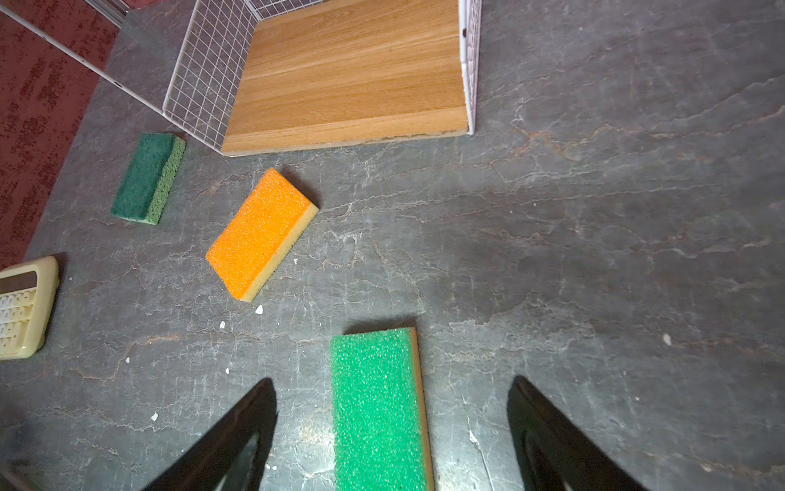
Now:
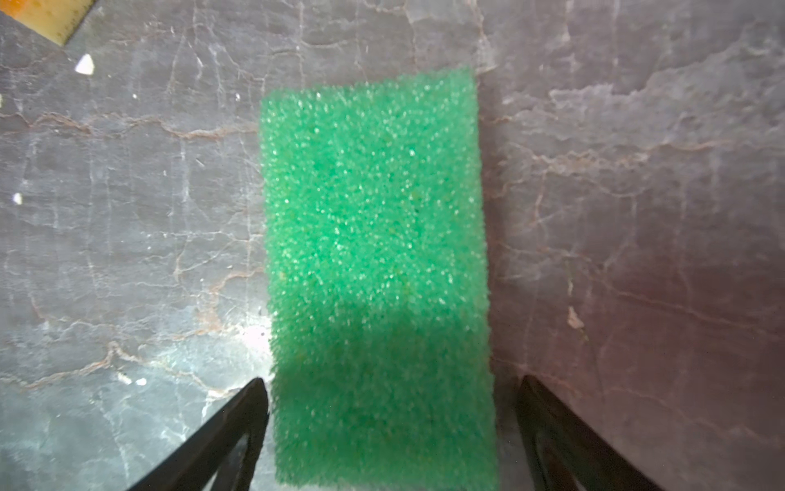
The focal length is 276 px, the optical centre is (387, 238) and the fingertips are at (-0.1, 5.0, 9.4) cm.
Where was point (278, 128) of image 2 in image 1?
[336, 351]
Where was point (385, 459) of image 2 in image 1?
out of view
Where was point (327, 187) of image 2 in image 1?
[355, 376]
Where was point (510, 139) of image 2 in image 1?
[434, 345]
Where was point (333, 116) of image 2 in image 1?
[356, 346]
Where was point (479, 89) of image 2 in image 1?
[419, 323]
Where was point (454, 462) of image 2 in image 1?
out of view
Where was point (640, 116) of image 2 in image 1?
[489, 334]
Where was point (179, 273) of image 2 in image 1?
[293, 409]
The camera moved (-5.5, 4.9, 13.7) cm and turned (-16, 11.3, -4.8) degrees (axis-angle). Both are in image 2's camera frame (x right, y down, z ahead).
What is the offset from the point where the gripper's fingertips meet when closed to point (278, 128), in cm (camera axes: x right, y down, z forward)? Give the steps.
Same point in image 1: (336, 351)
Lens distortion: small, but non-square pixels can throw off triangulation
Estimated depth ≈ 8.6 cm
Right of the camera ≈ -3.4 cm
Down from the camera ≈ -3.2 cm
Offset = (right, down, depth) - fingertips = (-3.4, -3.2, 8.6) - (-0.1, 5.0, 9.4) = (-3.3, -8.2, -0.8) cm
If I closed now, would that point be between the fingertips? no
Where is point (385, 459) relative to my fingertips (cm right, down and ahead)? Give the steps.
Same point in image 1: out of view, so can't triangulate
Estimated depth ≈ 8.2 cm
Right of the camera ≈ -0.1 cm
Down from the camera ≈ 6.1 cm
Offset = (right, down, depth) - fingertips = (-0.1, 6.1, 8.2) - (-0.1, 5.0, 9.4) = (0.0, 1.1, -1.2) cm
If I closed now, would that point be between the fingertips? yes
